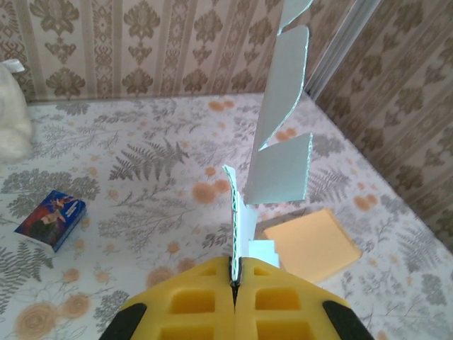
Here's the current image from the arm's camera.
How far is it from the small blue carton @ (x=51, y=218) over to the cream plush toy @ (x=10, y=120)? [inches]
6.6 in or so.

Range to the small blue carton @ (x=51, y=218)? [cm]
That's 36.6 cm.

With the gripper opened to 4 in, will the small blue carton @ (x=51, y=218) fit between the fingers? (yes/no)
Yes.

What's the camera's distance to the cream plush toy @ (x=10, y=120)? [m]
Around 0.407 m.

